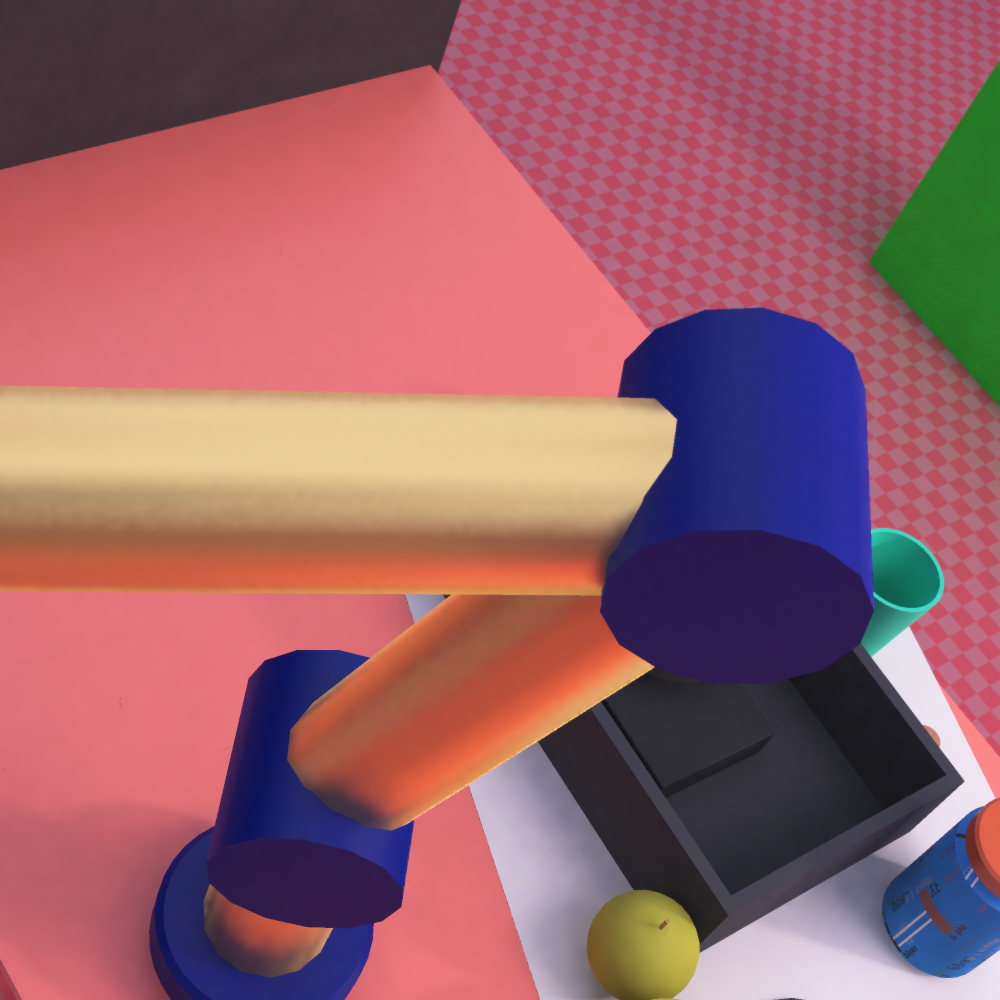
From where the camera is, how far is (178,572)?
1.858 ft

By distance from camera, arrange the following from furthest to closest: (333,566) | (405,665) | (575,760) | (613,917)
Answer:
(575,760) > (613,917) > (405,665) > (333,566)

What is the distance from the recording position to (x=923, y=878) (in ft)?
3.392

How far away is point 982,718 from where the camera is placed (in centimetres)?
212.6

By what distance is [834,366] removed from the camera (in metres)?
0.604

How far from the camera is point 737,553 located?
554mm

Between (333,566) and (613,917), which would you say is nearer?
(333,566)

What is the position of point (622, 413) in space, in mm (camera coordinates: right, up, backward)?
(42, 30, -584)

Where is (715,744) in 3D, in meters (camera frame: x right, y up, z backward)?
(0.137, -0.155, -1.085)

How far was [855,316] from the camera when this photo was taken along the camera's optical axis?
8.196 feet

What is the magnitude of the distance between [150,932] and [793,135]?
2.059 metres

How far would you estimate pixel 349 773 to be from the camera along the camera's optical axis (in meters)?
0.742

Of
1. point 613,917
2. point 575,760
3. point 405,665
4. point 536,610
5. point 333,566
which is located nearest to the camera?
point 333,566

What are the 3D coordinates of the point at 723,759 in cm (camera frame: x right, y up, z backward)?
(14.2, -16.5, -108.4)

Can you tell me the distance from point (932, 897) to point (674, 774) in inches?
6.68

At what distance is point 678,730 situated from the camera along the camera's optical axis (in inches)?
42.66

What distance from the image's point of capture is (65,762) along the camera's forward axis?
3.248 ft

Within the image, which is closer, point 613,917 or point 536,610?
point 536,610

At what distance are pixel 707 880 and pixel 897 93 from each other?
2153mm

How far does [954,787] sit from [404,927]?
0.354 m

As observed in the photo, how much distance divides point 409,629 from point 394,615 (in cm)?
38.4

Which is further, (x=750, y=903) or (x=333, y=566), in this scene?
(x=750, y=903)

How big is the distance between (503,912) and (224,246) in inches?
21.18
